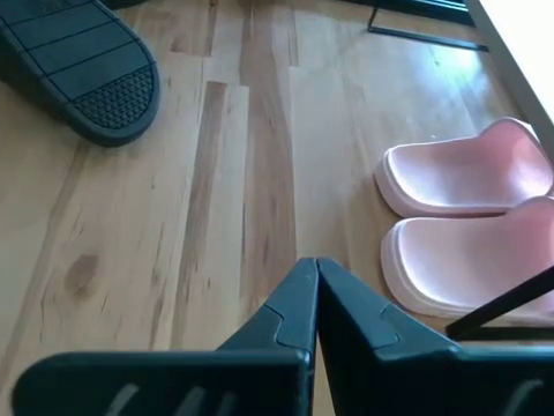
**Question:** I want to know how far pixel [87, 57] is from the camera. [millimeters]
**Answer:** 305 mm

**Question:** Has pixel [49, 231] got more than 700 mm of space between it and the camera?
**Answer:** no

**Question:** Could you check if pixel [132, 139] is closer to the camera than 600 mm?
**Answer:** yes

**Question:** What distance is pixel [266, 43] from the camera at (millimeters)?
**Answer:** 451 mm

